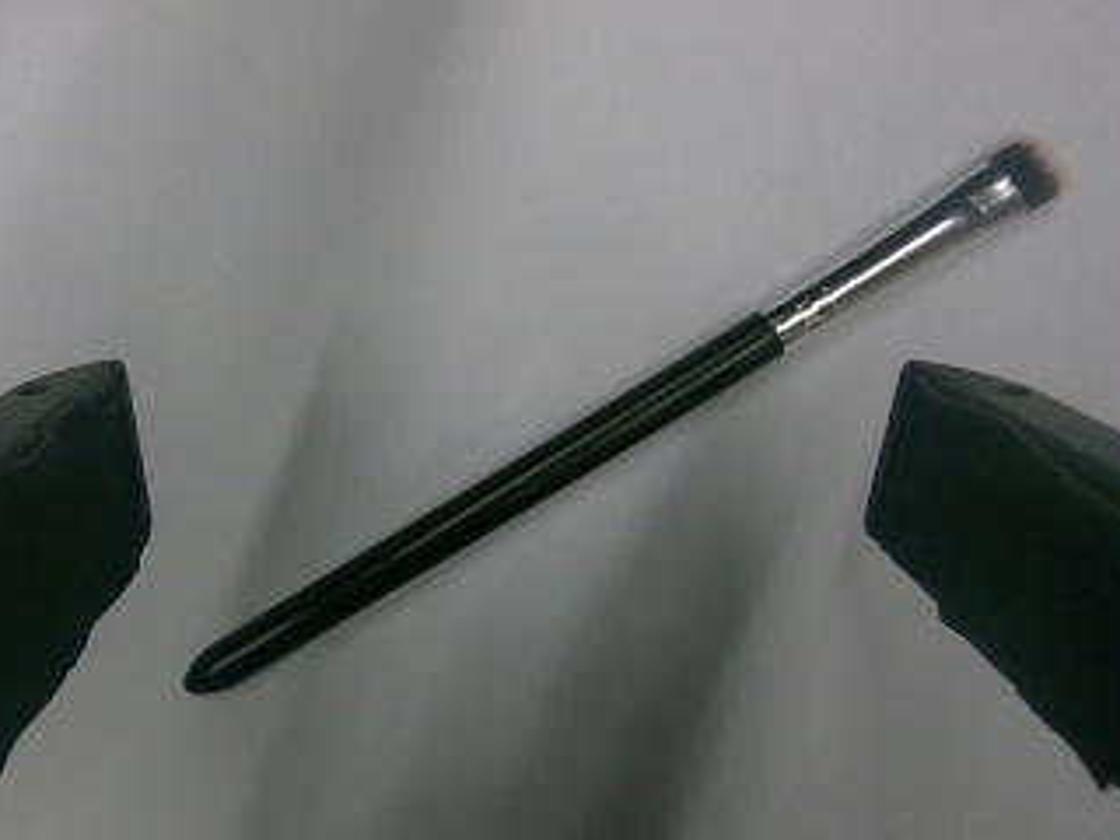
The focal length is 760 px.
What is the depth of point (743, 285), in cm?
11.7
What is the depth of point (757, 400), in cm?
11.7
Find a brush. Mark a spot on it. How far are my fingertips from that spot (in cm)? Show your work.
Where the fingertips would meet: pixel (519, 433), depth: about 11.2 cm
Brush: pixel (586, 456), depth: about 11.7 cm
Forward = object depth - fingertip depth = 11.7 - 11.2 = 0.5 cm
Right of the fingertips: about 1.1 cm
Down from the fingertips: about 0.4 cm
Total distance = sqrt(forward^2 + right^2 + down^2) = sqrt(0.5^2 + 1.1^2 + 0.4^2) = 1.3 cm
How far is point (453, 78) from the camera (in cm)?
12.0
